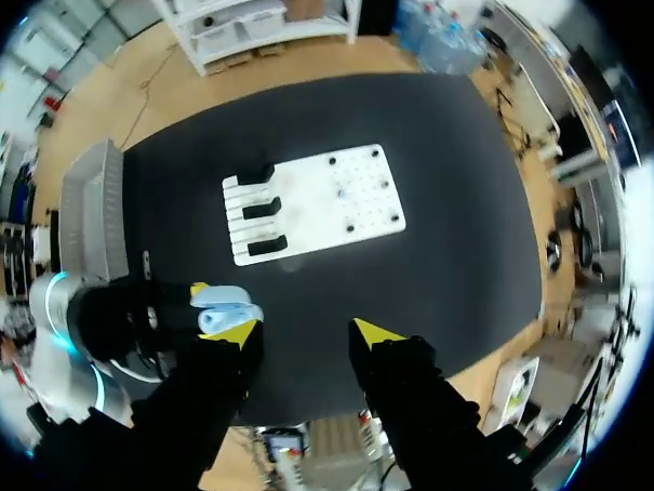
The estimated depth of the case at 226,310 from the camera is 161 mm.
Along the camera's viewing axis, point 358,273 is 376 mm out.
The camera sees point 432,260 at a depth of 383 mm.
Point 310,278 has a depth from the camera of 372 mm.
